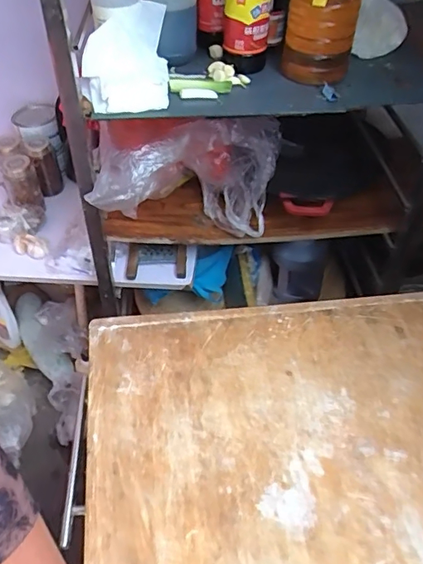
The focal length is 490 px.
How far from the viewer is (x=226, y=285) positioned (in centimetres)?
123.1

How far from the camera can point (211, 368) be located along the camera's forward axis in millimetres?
620

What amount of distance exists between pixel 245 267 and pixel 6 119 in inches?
31.49

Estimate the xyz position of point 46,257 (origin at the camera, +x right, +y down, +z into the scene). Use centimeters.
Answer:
(-37.6, -5.6, 109.8)

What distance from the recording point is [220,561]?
486mm

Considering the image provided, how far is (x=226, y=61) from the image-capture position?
2.638ft

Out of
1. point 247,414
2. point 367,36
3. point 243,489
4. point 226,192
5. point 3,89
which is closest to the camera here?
point 243,489

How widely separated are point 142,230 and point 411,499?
2.280 feet

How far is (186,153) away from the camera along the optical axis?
0.914 metres

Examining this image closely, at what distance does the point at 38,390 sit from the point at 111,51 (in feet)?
3.235

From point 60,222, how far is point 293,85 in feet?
2.445

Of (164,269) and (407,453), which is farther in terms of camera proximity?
(164,269)

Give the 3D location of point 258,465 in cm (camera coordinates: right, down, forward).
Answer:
(4.8, 19.3, 54.5)

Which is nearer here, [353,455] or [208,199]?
[353,455]

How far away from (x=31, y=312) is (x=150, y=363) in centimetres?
86.8

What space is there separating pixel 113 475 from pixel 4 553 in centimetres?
17.6

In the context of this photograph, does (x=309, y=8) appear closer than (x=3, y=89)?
Yes

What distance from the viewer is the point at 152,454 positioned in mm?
547

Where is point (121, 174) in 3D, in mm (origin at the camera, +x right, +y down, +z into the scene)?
(-151, -180, 804)

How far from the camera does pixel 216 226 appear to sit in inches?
41.57

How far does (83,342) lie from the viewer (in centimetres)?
130.8

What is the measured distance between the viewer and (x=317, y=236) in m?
1.049

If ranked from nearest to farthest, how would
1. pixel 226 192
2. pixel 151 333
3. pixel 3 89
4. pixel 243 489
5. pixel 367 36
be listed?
pixel 243 489, pixel 151 333, pixel 367 36, pixel 226 192, pixel 3 89
